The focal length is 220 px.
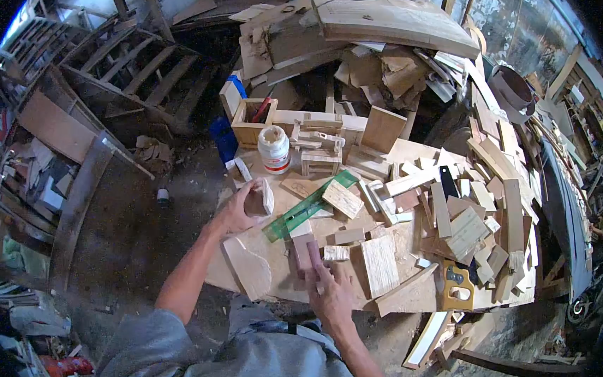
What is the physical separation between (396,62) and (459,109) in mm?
408

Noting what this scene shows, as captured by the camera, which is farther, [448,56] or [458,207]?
[448,56]

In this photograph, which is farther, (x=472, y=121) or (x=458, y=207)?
(x=472, y=121)

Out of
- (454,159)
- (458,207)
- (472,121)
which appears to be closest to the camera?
(458,207)

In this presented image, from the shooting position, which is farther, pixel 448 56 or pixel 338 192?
pixel 448 56

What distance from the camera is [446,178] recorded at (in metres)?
0.53

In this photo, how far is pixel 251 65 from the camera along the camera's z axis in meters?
0.98

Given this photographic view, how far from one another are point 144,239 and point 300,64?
1561mm

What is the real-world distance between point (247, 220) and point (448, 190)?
0.54m

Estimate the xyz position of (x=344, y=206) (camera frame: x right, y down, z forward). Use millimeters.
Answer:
(107, 43, 530)

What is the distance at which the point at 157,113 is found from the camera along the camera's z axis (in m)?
1.59

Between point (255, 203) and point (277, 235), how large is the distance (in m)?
0.10

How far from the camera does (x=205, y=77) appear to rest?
181.3cm

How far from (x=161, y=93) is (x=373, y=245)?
2165mm

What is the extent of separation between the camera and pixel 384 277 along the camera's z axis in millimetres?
461

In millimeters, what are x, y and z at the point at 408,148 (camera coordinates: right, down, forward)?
(343, -129, 631)

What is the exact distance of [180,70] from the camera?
1.70 meters

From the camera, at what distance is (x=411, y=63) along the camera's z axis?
0.72m

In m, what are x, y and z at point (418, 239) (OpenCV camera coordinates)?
(0.315, 0.134, 0.512)

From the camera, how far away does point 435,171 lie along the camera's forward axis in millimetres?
564

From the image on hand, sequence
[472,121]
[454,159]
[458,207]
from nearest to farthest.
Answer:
[458,207], [454,159], [472,121]

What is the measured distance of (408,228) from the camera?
20.76 inches

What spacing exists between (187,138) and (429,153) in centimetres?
182.5
